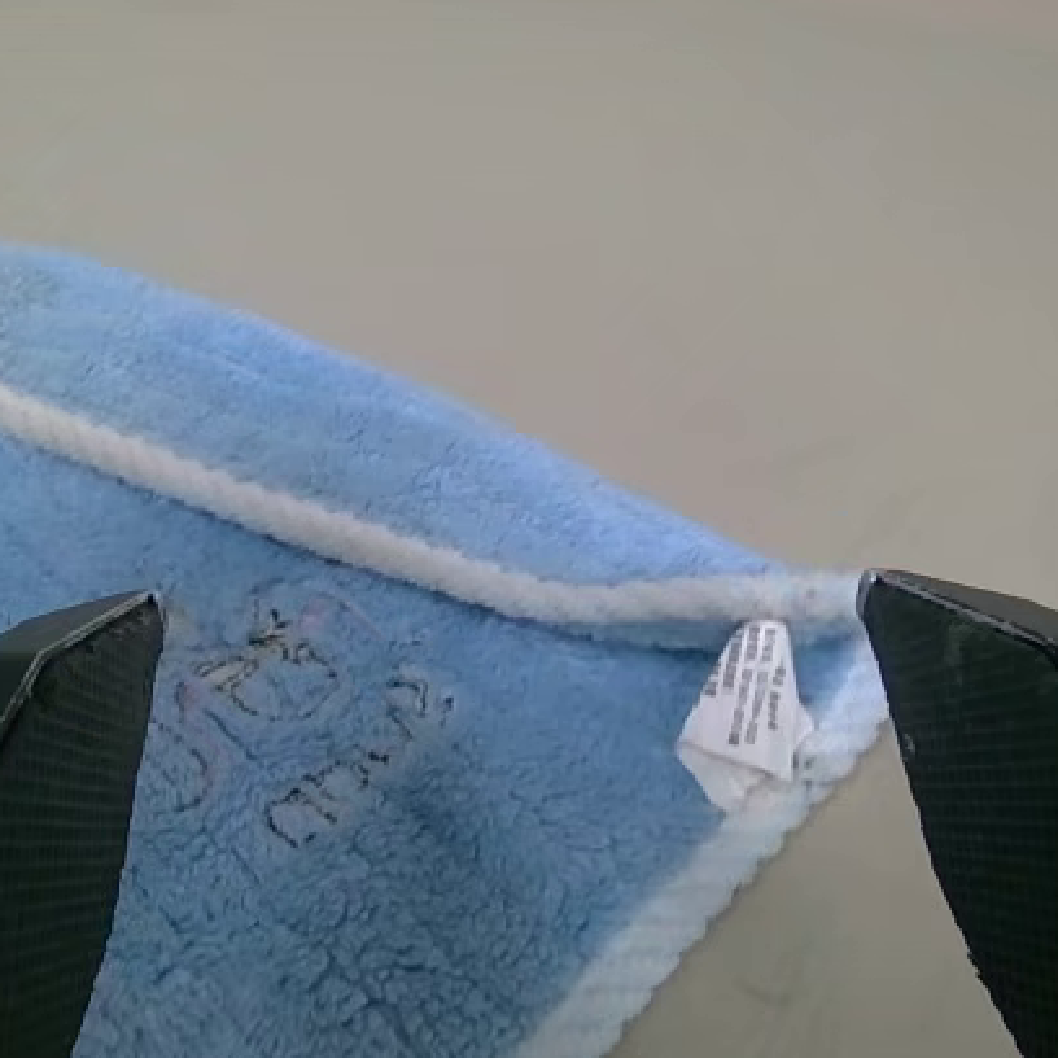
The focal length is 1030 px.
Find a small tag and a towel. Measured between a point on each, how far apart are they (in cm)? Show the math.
Small tag: pixel (748, 724), depth ≈ 15.1 cm
Towel: pixel (429, 854), depth ≈ 14.5 cm
Offset in the image plane ≈ 5.0 cm
Depth offset = 15.1 - 14.5 = 0.6 cm
Straight-line distance = sqrt(offset in the image plane^2 + depth offset^2) = sqrt(5.0^2 + 0.6^2) = 5.0 cm
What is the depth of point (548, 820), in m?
0.15
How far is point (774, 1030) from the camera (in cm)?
13.1
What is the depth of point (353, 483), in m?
0.20
